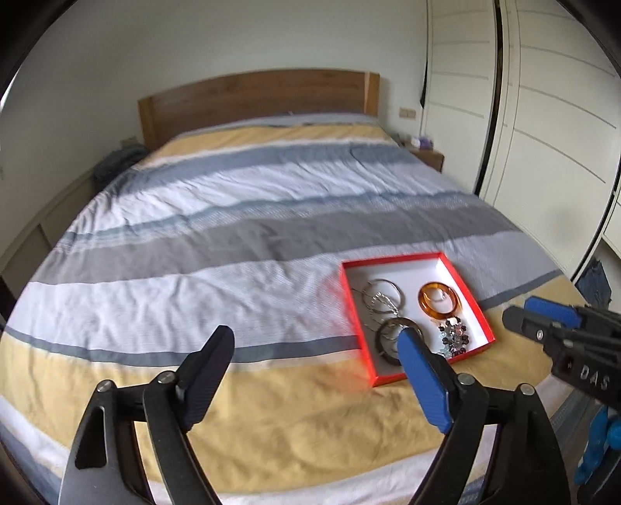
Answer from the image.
80 cm — is the surface at 413,122 closer than that to the camera? Return a boolean.
Answer: false
6 cm — is the surface at 408,357 closer than that to the camera? Return a boolean.
Answer: false
300 cm — is the surface at 355,114 closer than that to the camera? Return a boolean.
Answer: true
50 cm — is the surface at 404,176 closer than that to the camera? Return a boolean.
Answer: false
300 cm — is the surface at 237,100 closer than that to the camera? Return a boolean.
Answer: true
13 cm — is the surface at 119,323 closer than that to the camera? Return a boolean.
Answer: false
how far is the surface at 269,224 from the surface at 119,323 in real life
Answer: about 39.4 cm
